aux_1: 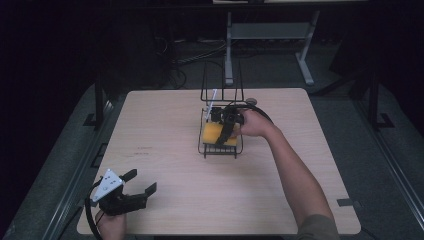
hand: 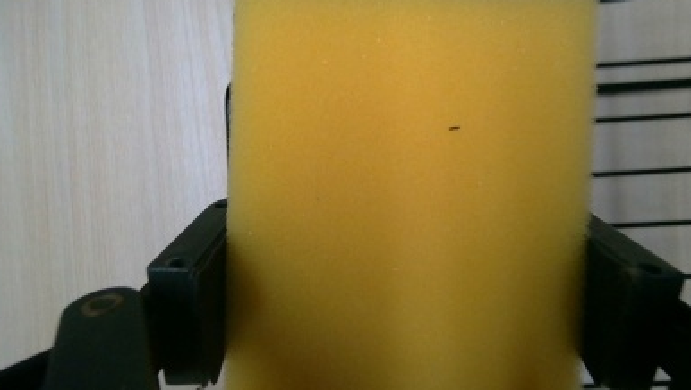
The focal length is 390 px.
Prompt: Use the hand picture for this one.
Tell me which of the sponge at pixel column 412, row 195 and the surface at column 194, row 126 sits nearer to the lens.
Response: The sponge at pixel column 412, row 195, I think.

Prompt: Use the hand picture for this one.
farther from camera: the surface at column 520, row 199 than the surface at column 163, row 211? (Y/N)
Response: N

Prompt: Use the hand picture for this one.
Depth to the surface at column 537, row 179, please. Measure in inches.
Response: The depth is 2.9 inches.

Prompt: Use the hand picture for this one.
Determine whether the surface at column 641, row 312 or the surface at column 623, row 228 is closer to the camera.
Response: The surface at column 641, row 312 is nearer.

